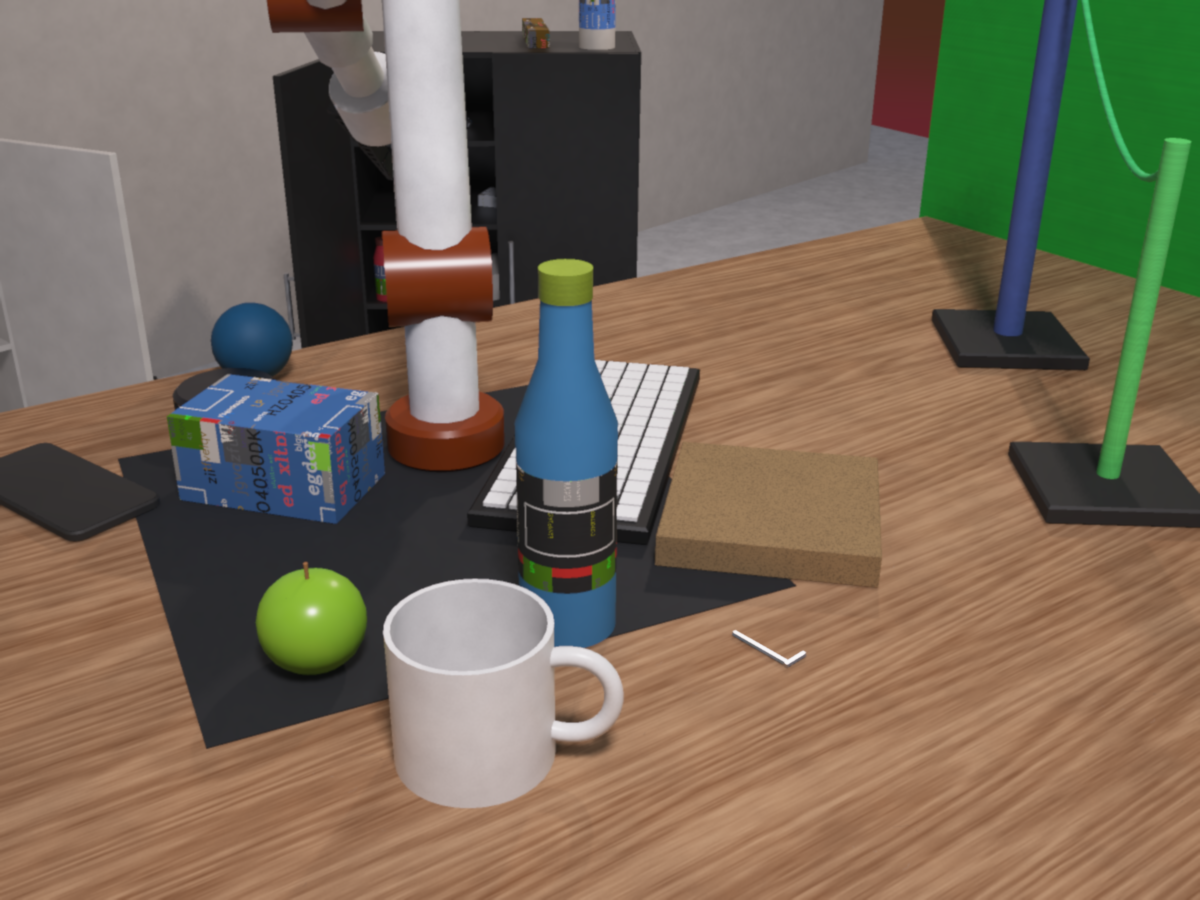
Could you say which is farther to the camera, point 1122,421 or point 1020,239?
point 1020,239

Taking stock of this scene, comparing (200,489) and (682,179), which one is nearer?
(200,489)

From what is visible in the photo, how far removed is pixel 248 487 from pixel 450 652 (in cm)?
28.5

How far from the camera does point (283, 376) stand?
113.4 cm

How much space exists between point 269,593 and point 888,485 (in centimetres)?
47.8

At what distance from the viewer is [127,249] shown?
1901mm

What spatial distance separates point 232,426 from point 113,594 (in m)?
0.143

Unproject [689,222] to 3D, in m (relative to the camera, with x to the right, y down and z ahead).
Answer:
(0.341, -0.867, 4.711)

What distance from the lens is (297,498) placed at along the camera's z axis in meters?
0.885

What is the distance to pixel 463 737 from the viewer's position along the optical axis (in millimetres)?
607

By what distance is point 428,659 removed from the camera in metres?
0.675

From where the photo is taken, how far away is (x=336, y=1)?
1.024 metres

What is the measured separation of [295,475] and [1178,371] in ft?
2.670

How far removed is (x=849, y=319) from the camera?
1280mm

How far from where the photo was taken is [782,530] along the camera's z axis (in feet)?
2.733

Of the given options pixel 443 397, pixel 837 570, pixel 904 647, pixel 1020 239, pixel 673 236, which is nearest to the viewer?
pixel 904 647

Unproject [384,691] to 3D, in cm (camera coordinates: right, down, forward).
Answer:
(-12.4, 13.9, 71.1)
